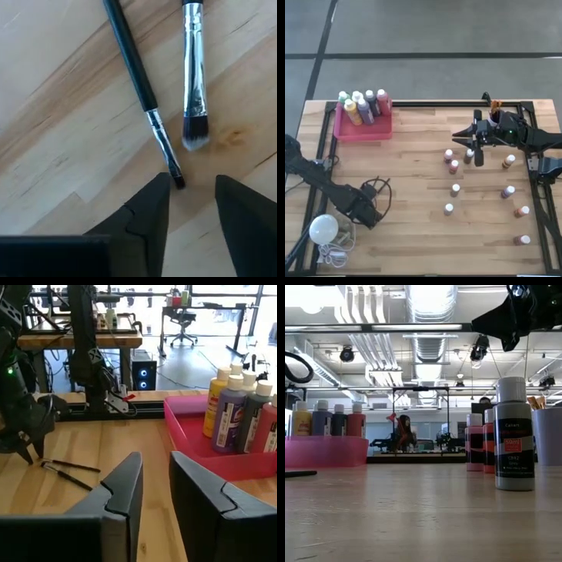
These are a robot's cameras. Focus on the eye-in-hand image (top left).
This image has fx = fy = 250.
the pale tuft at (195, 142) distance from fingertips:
2.2 cm.
